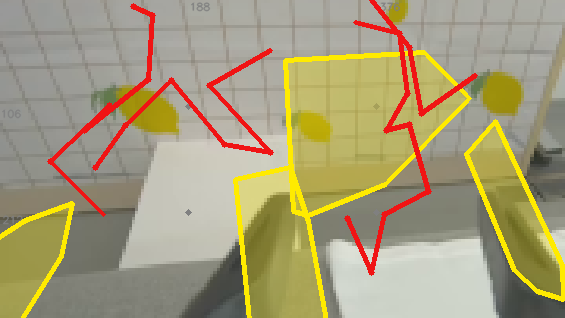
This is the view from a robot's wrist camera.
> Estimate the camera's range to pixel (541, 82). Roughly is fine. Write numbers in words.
seventy-five centimetres
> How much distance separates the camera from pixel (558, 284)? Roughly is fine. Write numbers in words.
eight centimetres
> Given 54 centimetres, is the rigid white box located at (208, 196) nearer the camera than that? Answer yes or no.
no
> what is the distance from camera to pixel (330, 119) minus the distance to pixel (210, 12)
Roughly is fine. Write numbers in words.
eleven centimetres
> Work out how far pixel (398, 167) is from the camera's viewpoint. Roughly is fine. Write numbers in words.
eighty-six centimetres
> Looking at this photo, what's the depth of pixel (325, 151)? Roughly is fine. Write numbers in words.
eighty-three centimetres
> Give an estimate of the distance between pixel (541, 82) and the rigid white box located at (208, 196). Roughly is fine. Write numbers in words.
fifty-nine centimetres
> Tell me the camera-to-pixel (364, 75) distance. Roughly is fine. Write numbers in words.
seventy-four centimetres
